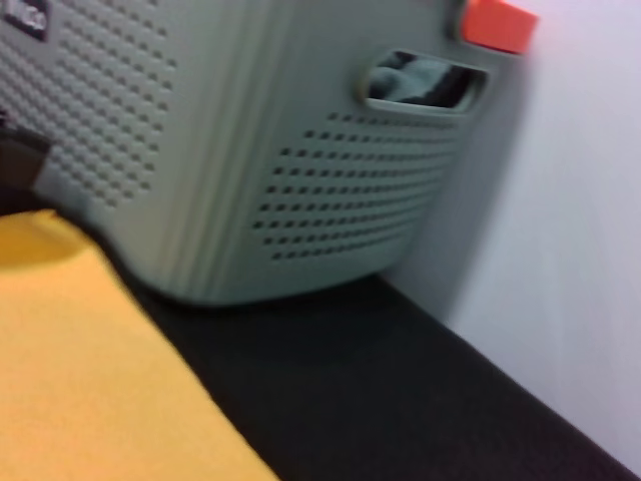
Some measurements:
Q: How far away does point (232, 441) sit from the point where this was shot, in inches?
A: 10.1 inches
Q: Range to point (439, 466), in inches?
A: 11.4 inches
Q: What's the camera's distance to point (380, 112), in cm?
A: 31.6 centimeters
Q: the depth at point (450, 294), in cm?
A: 45.9 centimeters
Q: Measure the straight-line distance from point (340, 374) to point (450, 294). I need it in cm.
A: 16.2 centimeters
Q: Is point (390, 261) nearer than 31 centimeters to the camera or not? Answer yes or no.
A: No
